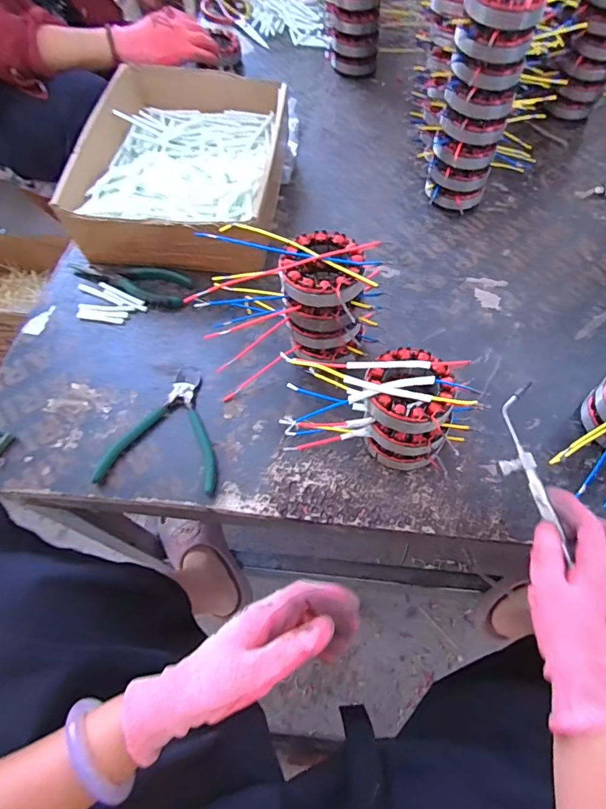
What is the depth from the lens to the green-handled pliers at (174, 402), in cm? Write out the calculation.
Edges: (199, 374), (93, 484)
Real span across the line of sight ≈ 16.7 cm
Span in pixels = √((199 - 93)² + (484 - 374)²) = 153 px
Focal length ≈ 460 px
Distance from the camera = focal length × real span / span in pixels = 460 × 16.7 / 153 = 50.2 cm
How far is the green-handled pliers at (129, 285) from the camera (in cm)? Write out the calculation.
Edges: (75, 270), (192, 290)
Real span across the line of sight ≈ 15.6 cm
Span in pixels = √((192 - 75)² + (290 - 270)²) = 119 px
Distance from the camera = focal length × real span / span in pixels = 460 × 15.6 / 119 = 60.3 cm
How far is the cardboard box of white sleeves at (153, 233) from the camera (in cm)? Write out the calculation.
Edges: (55, 190), (280, 190)
Real span across the line of sight ≈ 32.0 cm
Span in pixels = 280 - 55 = 225 px
Distance from the camera = focal length × real span / span in pixels = 460 × 32.0 / 225 = 65.4 cm
